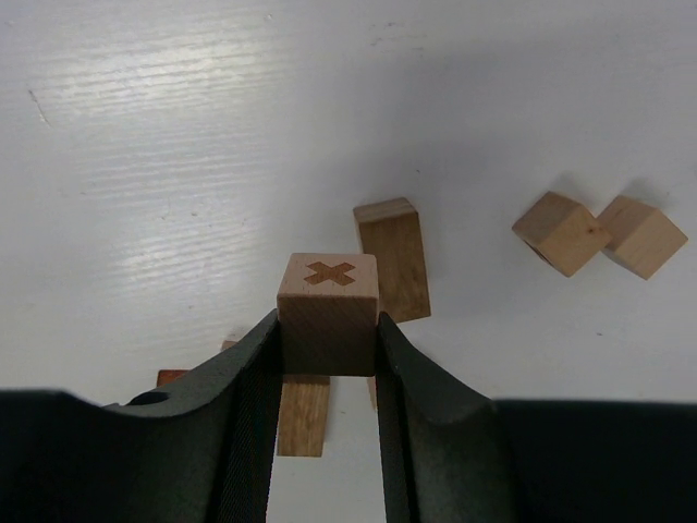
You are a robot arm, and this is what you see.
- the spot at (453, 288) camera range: 26 cm
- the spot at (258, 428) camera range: 10 cm
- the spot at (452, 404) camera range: 7 cm
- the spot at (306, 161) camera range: 22 cm
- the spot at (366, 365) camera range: 13 cm
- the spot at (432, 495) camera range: 6 cm
